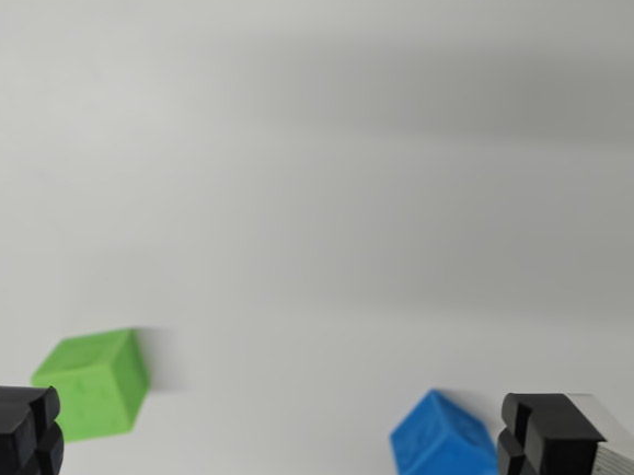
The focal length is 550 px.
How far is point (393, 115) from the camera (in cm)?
36.9
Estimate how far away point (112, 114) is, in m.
0.369
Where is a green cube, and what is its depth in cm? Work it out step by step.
Position in the image: (95, 381)
Opposite edges: (82, 336), (100, 436)
Size in the image = sqrt((100 - 82)^2 + (436 - 336)^2) = 102 px
True size ≈ 7.4 cm
Depth = focal length * true size / size in the image = 550 * 7.4 / 102 = 39.9 cm
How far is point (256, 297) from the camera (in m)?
0.412
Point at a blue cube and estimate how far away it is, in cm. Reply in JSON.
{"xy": [445, 452], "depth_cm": 39.5}
